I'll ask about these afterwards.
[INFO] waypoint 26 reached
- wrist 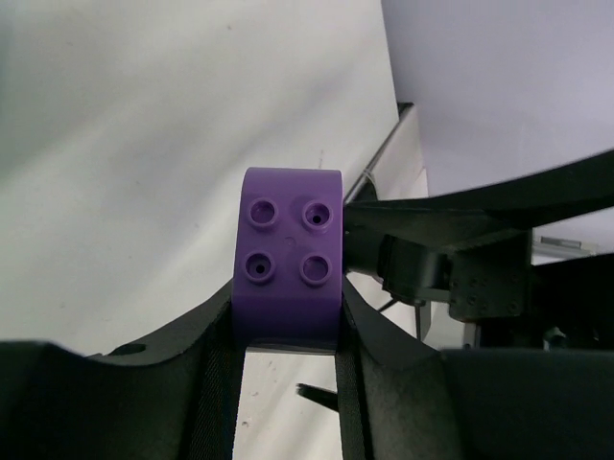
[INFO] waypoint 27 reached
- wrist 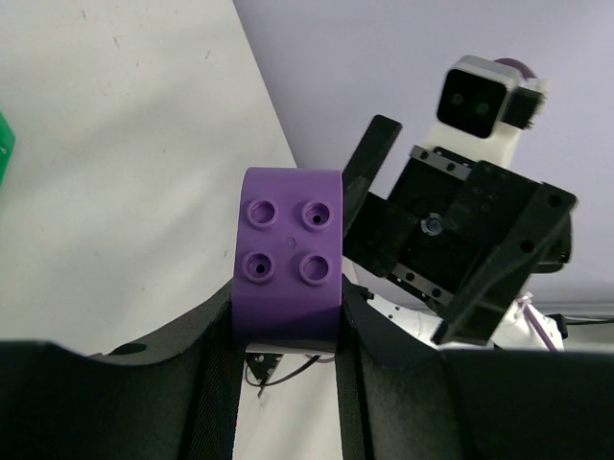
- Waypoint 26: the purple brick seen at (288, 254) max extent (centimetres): 5.7
